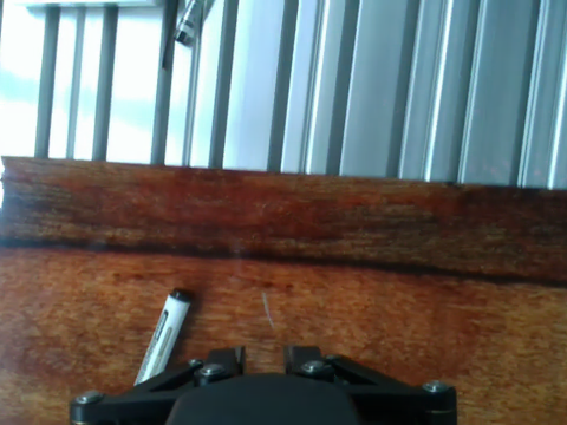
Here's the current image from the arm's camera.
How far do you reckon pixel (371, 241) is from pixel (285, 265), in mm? ~60 millimeters
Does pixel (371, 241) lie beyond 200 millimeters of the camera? yes
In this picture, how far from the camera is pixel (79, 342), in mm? ~370 millimeters
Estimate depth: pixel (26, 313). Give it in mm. ~369 millimeters
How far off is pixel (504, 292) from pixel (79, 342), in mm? ~291 millimeters
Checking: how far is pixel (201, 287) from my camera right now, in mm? ~366 millimeters
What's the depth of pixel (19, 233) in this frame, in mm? ~366 millimeters
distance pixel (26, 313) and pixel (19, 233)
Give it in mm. ~56 millimeters
